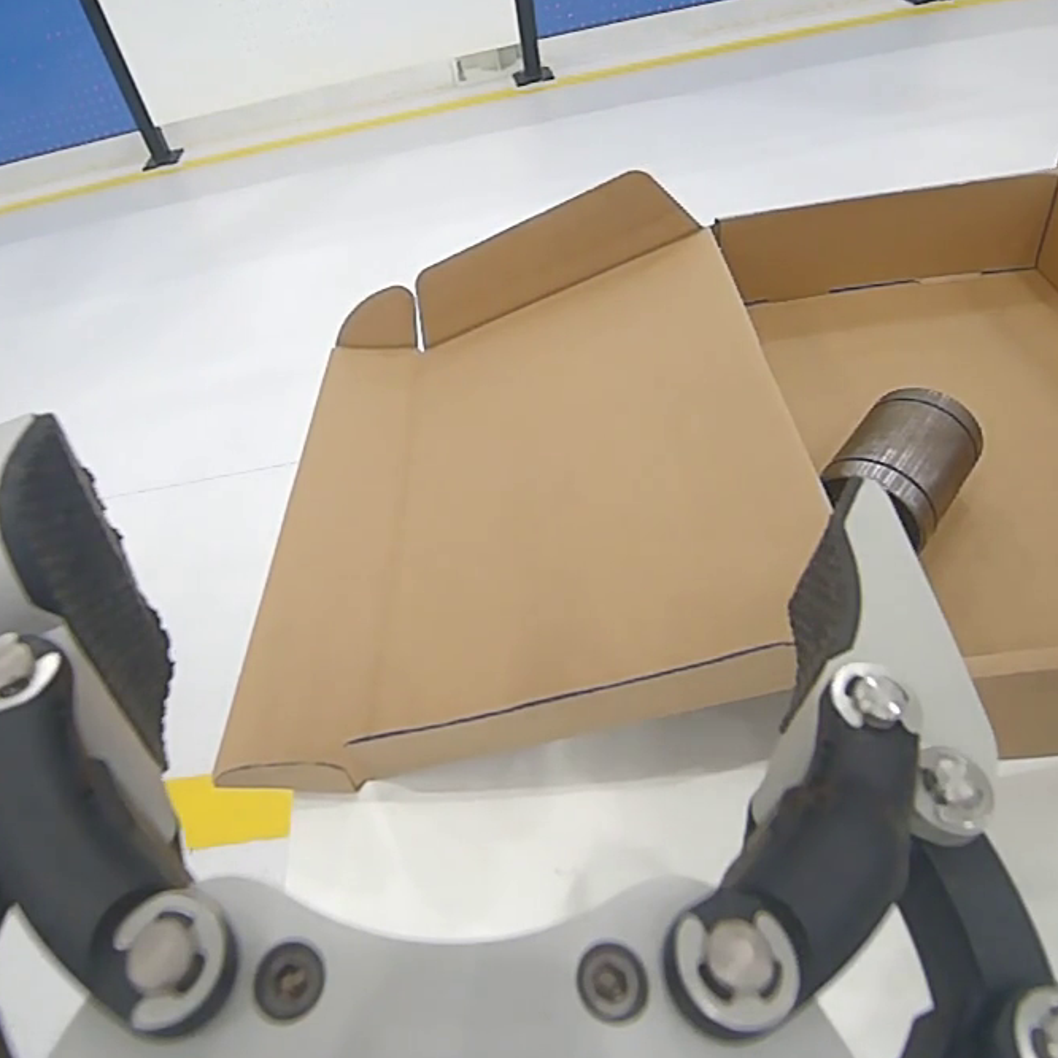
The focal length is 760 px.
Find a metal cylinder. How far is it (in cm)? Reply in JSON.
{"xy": [904, 442], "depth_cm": 32.5}
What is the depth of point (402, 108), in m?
2.441
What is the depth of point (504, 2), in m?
2.333
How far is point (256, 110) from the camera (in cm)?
254.7
